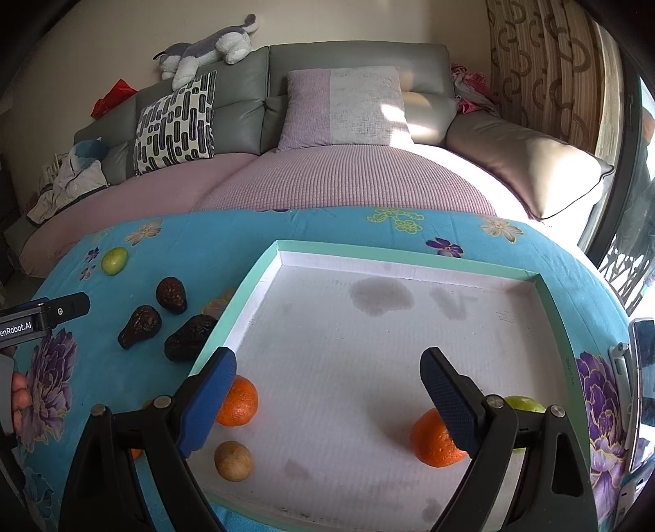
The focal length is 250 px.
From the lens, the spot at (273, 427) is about 0.147 meters away.
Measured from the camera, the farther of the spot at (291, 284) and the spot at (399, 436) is the spot at (291, 284).
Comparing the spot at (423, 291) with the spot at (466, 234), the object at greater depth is the spot at (466, 234).
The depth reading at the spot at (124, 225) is 0.399 meters.
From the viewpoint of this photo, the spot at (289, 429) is 0.146 meters away.
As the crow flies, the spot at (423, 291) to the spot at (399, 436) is 0.138 meters.
